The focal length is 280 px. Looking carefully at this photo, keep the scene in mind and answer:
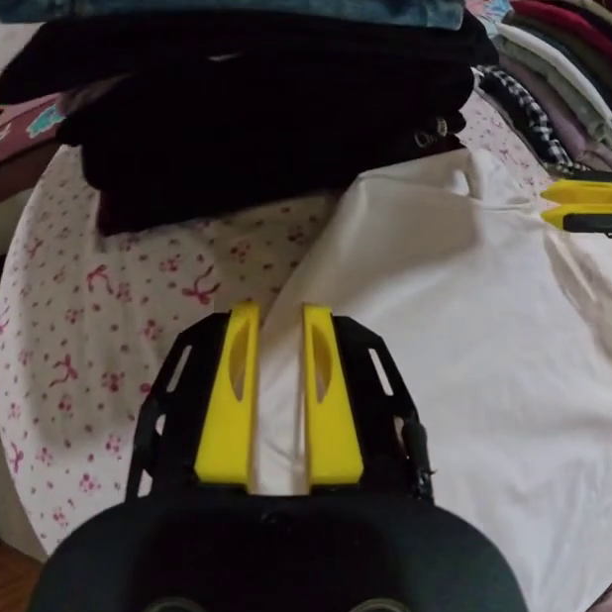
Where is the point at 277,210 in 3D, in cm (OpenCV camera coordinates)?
(-2.3, -8.1, 22.6)

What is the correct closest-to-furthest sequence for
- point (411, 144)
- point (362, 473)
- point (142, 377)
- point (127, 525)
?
point (127, 525)
point (362, 473)
point (142, 377)
point (411, 144)

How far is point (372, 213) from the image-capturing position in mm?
230

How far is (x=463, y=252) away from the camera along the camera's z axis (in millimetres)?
222

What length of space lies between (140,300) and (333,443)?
0.186 metres

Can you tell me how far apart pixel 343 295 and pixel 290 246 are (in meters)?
0.057

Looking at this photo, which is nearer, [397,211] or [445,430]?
[445,430]

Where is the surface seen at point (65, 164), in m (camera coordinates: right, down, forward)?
(-0.297, -0.181, 0.239)

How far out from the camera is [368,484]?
59mm

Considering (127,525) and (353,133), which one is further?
(353,133)

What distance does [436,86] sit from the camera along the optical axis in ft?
0.553

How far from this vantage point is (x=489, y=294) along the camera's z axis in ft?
0.708

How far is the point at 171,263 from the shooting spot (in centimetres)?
20.3

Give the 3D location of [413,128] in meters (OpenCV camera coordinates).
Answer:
(0.096, -0.153, 0.205)

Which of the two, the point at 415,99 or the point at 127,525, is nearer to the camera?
the point at 127,525

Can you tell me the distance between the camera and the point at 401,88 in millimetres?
163

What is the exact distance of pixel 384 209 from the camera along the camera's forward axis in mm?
228

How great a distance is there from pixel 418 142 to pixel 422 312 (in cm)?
15.2

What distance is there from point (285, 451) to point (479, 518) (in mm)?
164

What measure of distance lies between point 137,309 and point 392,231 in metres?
0.216

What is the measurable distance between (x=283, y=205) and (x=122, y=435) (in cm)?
22.0

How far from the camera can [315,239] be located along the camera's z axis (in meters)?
0.221

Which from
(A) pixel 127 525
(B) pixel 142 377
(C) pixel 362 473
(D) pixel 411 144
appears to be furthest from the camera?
(D) pixel 411 144
